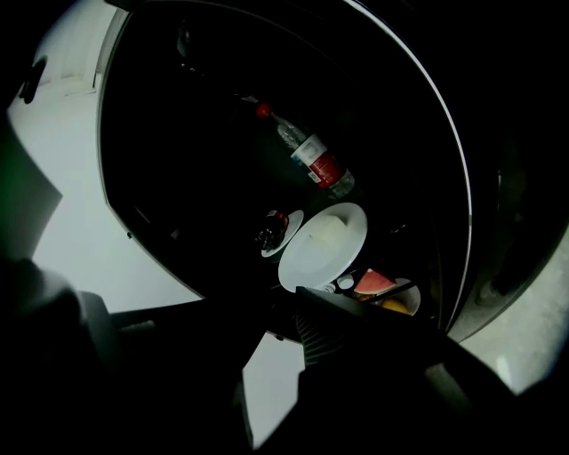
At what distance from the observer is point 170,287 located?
36.4 centimetres

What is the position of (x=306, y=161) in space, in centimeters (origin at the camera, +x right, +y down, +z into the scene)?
(3.7, -11.2, 21.8)

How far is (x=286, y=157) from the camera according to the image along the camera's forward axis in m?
0.33

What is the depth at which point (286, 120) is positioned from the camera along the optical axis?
19.5 centimetres

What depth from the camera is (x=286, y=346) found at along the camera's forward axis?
512 mm

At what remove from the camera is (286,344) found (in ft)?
1.70

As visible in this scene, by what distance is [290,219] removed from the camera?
13.60 inches

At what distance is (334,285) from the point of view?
32.4cm

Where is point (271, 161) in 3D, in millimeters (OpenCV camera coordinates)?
(-37, -178, 351)

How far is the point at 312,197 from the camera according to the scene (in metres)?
0.36

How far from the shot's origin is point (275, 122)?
0.20m

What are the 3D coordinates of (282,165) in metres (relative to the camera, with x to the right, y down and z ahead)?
(-0.007, -0.164, 0.350)
